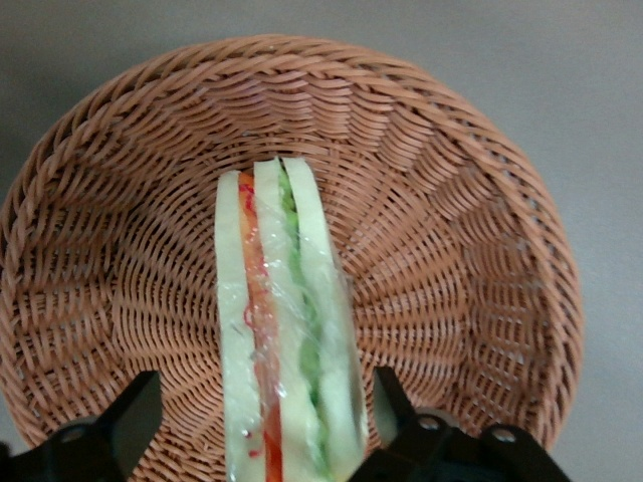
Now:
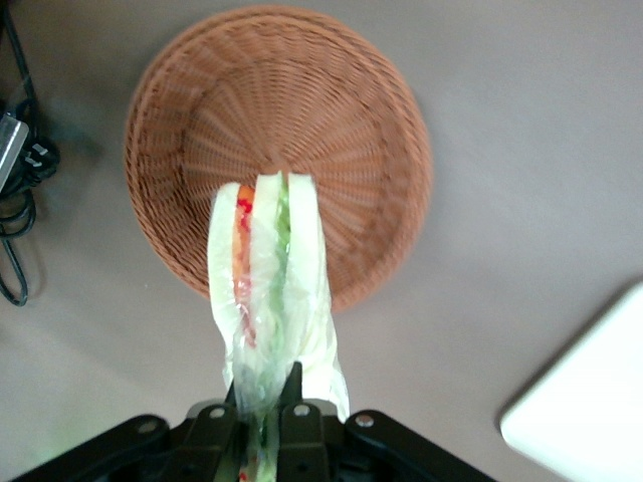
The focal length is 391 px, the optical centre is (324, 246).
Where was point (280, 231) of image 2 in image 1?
moved
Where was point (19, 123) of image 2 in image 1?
out of view
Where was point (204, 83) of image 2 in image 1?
[156, 166]
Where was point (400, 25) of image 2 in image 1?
[506, 86]
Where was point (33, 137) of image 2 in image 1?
out of view
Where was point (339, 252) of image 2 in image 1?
hidden
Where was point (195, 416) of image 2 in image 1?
on the gripper
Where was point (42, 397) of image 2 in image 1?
out of view
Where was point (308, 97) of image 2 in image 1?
[346, 198]
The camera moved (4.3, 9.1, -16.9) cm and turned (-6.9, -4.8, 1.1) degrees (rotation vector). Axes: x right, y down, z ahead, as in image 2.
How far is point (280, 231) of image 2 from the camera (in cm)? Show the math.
Match in image 1: it moved, so can't triangulate
Depth ≈ 18.6 cm
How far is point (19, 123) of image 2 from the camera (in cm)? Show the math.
Match in image 1: out of view, so can't triangulate
Depth ≈ 35.6 cm
